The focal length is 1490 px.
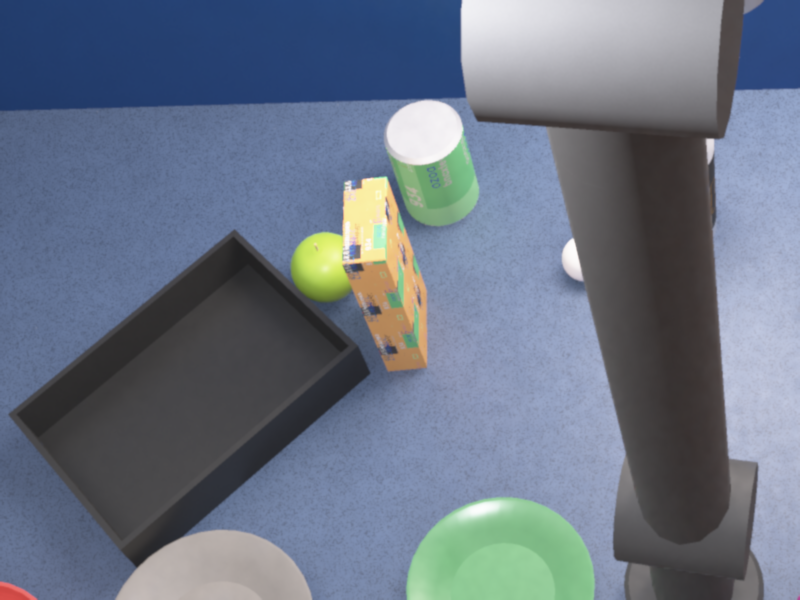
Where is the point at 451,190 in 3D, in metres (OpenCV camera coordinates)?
(0.049, -0.103, 1.401)

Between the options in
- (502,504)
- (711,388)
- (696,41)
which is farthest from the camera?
(502,504)

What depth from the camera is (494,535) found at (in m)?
1.26

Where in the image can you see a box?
(384,273)

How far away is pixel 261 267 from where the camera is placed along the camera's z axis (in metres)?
1.42

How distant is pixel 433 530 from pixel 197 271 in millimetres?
353

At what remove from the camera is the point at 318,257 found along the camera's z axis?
1.38m

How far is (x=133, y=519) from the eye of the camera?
1.35m

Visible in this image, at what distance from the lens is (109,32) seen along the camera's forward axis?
1.50 metres

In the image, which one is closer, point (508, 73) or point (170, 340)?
point (508, 73)

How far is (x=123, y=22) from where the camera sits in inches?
58.61

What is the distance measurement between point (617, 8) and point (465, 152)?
0.88 meters

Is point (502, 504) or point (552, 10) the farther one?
point (502, 504)

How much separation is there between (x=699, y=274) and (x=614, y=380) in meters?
0.13

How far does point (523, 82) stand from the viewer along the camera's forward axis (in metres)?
0.53

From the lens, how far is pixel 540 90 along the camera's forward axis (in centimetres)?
53.1

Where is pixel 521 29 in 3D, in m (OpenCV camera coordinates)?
(0.043, -0.095, 0.520)

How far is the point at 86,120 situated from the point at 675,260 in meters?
1.07
